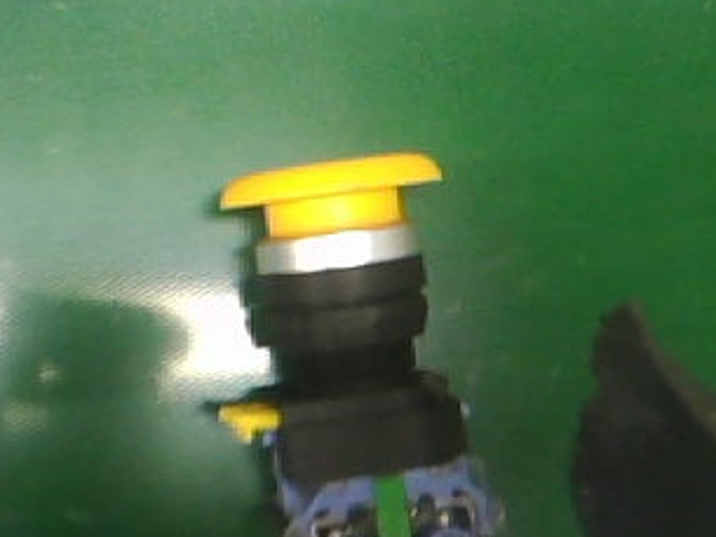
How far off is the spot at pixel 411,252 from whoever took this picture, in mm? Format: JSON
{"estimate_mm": 209}
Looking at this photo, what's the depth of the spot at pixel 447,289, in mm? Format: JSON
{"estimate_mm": 227}
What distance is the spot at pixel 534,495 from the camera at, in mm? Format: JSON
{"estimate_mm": 228}
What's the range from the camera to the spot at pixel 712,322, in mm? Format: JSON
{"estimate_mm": 238}
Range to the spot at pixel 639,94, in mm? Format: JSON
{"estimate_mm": 237}
